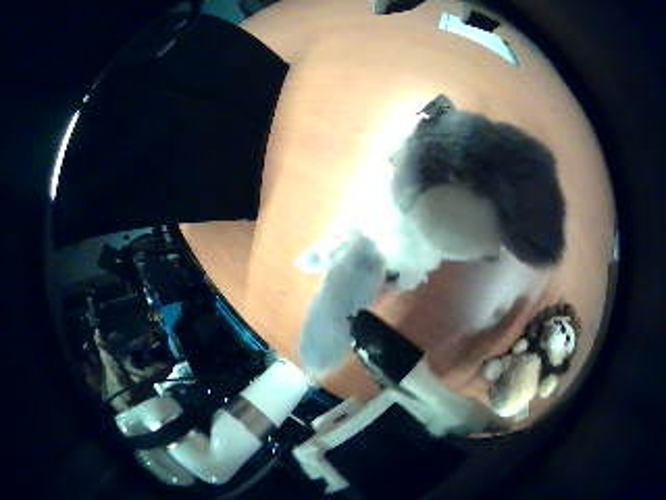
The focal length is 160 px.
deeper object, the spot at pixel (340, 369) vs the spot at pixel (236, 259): spot at pixel (236, 259)
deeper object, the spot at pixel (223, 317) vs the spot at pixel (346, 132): spot at pixel (223, 317)
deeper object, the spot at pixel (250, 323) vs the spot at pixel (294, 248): spot at pixel (250, 323)
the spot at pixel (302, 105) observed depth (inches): 6
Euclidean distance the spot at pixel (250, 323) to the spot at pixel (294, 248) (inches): 8
